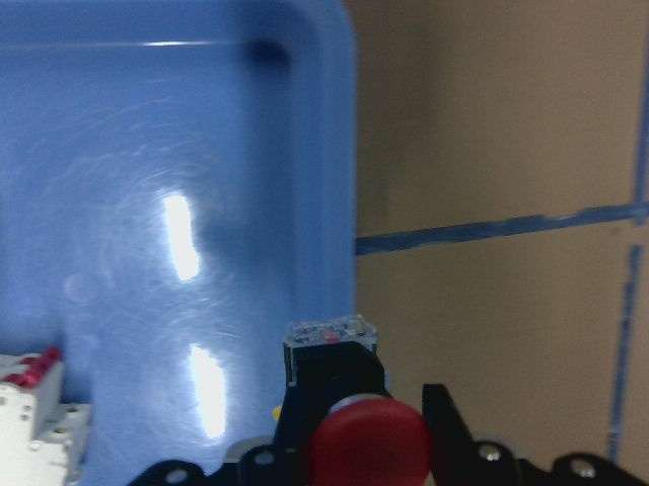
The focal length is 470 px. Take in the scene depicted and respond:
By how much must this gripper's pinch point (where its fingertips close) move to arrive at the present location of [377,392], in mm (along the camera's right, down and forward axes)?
(3, -13, -20)

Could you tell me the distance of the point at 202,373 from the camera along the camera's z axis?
0.893 ft

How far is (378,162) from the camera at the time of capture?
0.947ft

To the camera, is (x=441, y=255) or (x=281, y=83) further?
(x=441, y=255)

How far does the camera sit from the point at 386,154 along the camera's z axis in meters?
0.289

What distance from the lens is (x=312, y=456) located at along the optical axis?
0.400 ft

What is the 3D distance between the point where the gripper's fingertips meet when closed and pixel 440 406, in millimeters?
32

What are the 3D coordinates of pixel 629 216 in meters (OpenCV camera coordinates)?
(0.232, -0.022, 0.361)

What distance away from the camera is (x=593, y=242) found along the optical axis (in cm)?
35.5

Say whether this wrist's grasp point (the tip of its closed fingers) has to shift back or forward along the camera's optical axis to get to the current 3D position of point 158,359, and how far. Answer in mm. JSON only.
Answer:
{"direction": "forward", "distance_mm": 103}

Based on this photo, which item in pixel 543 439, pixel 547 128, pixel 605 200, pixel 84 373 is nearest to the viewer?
pixel 84 373

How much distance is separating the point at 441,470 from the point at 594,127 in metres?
0.302

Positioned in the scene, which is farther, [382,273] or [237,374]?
[382,273]

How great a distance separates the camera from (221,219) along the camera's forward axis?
260mm

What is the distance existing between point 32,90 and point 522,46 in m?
0.284

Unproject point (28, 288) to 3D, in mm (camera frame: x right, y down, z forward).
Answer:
(-151, 22, 237)

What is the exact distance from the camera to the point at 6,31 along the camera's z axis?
0.199 m

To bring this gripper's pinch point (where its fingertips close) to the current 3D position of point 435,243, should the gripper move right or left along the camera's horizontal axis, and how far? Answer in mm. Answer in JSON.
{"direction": "right", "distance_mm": 59}

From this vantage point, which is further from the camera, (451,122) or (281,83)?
(451,122)

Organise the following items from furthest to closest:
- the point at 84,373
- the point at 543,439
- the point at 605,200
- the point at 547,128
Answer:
the point at 543,439
the point at 605,200
the point at 547,128
the point at 84,373

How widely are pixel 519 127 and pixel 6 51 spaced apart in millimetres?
292

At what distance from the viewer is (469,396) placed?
13.60 inches

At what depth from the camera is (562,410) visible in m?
0.380

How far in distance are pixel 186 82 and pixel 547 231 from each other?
0.857 ft

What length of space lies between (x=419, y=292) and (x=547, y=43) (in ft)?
0.607

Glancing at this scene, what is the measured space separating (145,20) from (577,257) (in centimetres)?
32.4

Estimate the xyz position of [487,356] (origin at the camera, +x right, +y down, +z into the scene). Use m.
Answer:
(0.117, 0.082, 0.344)
